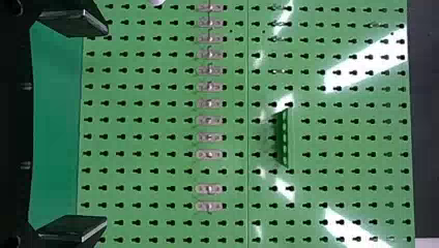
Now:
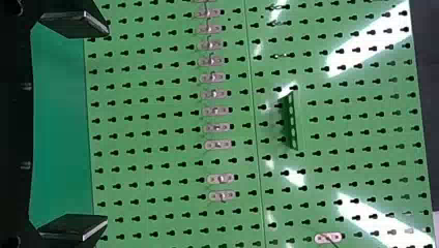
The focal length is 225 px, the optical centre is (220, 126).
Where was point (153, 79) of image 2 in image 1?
[150, 82]
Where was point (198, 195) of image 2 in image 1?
[184, 204]
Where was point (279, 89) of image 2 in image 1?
[274, 104]
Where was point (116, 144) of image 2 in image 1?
[106, 144]
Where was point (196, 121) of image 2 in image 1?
[188, 129]
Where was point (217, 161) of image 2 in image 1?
[207, 171]
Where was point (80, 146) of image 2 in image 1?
[69, 144]
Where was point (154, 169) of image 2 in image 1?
[143, 174]
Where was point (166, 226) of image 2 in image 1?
[149, 233]
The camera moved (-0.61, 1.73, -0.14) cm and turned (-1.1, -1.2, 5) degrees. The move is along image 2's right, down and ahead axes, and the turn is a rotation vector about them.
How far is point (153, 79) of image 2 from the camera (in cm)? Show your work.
In image 1: (150, 82)
Lens distortion: small
With the camera's turn undone = (150, 82) rotated by (1.1, 1.2, -5) degrees = (151, 84)
Shift in y = 84 − 79 = 5 px, too small to triangulate
Depth by eye ≈ 67.4 cm
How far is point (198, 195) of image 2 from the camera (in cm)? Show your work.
In image 1: (184, 204)
Lens distortion: small
With the camera's turn undone = (184, 204) rotated by (1.1, 1.2, -5) degrees = (196, 202)
Shift in y = 202 − 195 = 7 px, too small to triangulate
Depth by eye ≈ 66.4 cm
